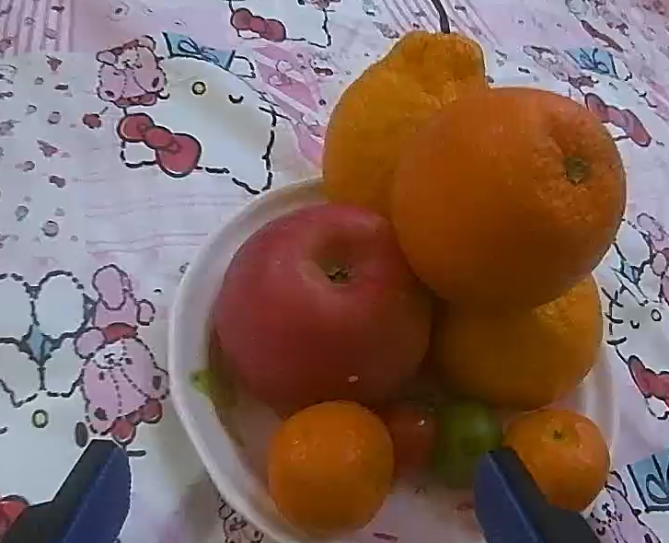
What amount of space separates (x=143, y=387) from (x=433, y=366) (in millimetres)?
116

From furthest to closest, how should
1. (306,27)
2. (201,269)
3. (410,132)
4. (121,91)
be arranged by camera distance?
(306,27)
(121,91)
(201,269)
(410,132)

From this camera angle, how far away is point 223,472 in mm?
180

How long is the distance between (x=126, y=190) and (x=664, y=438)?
1.006 ft

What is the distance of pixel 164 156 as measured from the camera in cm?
28.8

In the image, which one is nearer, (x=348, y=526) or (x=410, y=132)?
(x=348, y=526)

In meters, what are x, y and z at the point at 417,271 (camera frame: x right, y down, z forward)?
(0.027, 0.000, 0.185)

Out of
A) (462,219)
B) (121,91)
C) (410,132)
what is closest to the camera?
(462,219)

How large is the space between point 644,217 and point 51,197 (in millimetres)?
358

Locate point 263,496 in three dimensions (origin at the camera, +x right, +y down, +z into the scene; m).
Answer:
(-0.024, 0.077, 0.182)

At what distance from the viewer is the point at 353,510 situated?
0.167 meters

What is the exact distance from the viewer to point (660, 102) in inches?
16.70

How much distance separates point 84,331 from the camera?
8.75 inches

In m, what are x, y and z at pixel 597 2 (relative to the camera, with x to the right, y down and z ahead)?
(0.297, -0.303, 0.536)

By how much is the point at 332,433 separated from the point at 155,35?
294 mm

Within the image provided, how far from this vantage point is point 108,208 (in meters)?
0.261

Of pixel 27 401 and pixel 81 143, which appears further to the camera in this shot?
pixel 81 143

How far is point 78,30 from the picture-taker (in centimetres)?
33.4

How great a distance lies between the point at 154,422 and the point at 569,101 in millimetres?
181

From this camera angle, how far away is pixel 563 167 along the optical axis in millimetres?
140

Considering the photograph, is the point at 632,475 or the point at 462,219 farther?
the point at 632,475

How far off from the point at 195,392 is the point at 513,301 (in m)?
0.116

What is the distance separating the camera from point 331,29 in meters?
0.399
